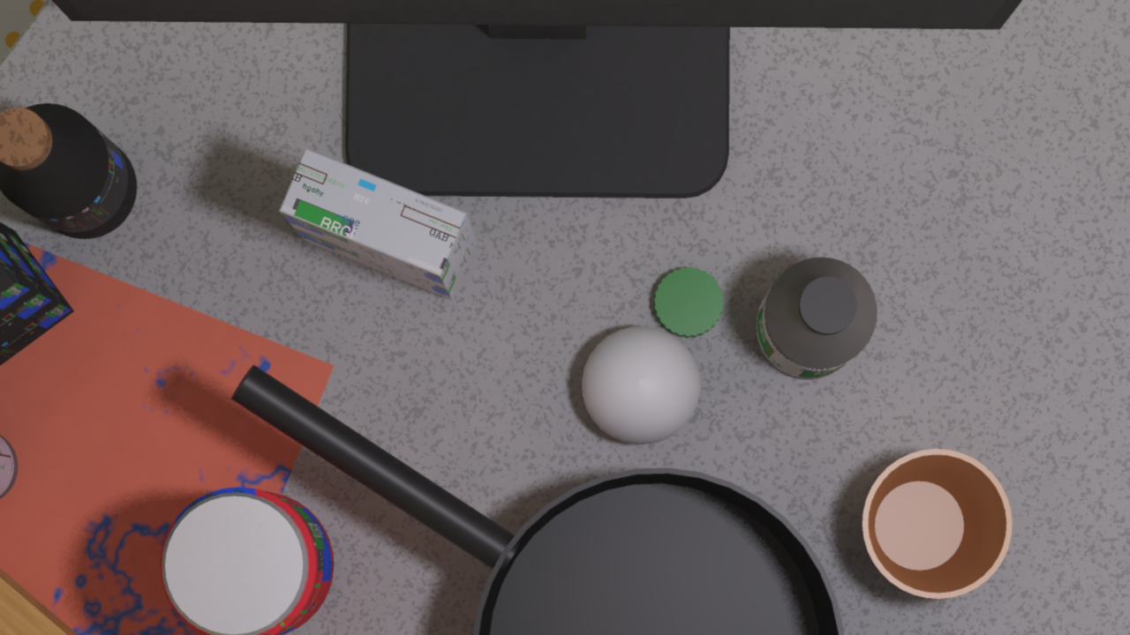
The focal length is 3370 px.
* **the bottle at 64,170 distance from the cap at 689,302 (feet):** 1.2
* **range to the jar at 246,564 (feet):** 5.8
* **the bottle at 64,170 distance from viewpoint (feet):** 5.8
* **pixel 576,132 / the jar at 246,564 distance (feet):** 1.1
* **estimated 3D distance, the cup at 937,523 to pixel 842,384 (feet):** 0.3
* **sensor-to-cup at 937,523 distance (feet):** 6.3
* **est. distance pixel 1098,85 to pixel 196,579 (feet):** 1.9
